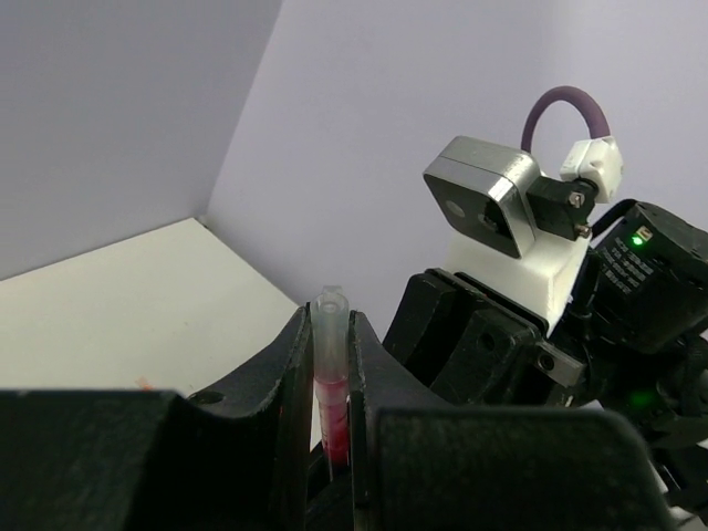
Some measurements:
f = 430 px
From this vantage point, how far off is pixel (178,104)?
67.9 centimetres
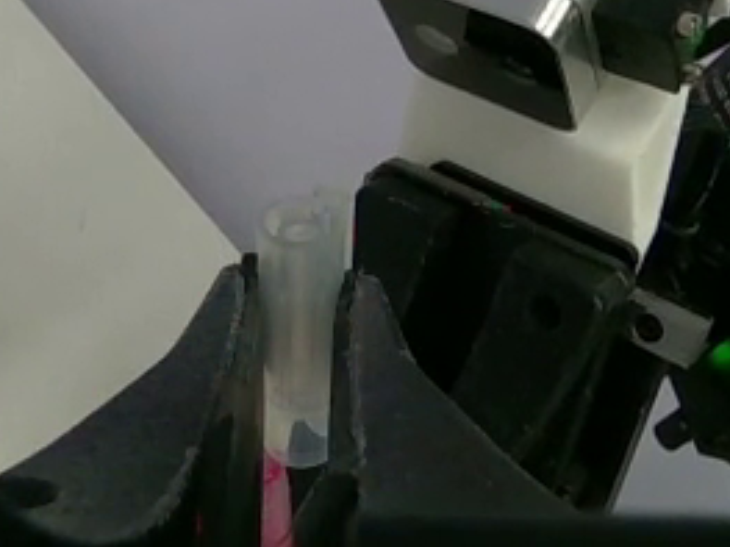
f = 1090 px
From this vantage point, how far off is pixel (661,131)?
21.7 centimetres
